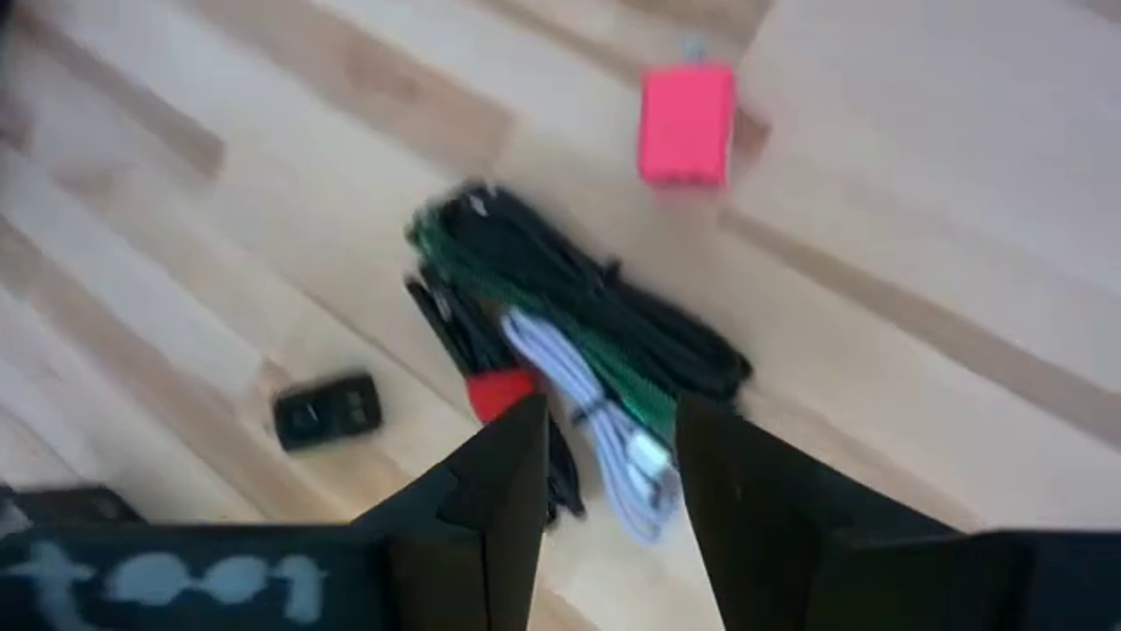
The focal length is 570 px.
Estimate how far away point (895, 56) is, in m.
0.211
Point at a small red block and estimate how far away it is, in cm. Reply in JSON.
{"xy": [690, 88], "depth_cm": 20.4}
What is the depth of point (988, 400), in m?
0.205
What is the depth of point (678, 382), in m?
0.225
